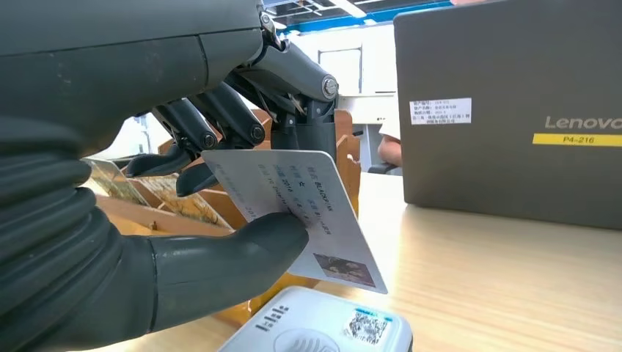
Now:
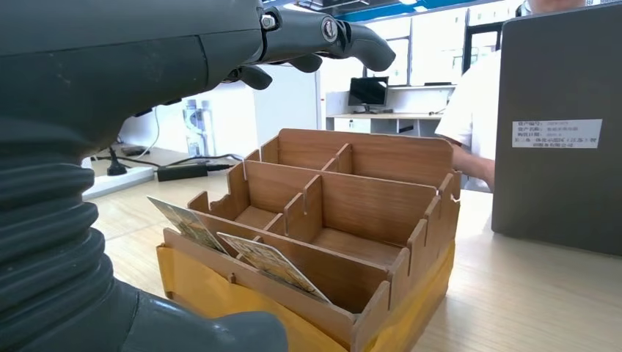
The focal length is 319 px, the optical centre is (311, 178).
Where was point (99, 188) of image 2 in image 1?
hidden
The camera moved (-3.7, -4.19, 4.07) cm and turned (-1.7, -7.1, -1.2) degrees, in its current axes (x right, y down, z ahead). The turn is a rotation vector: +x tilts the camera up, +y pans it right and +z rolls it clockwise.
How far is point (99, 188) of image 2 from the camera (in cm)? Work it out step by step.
Match in image 1: hidden, so can't triangulate
Depth ≈ 61.6 cm
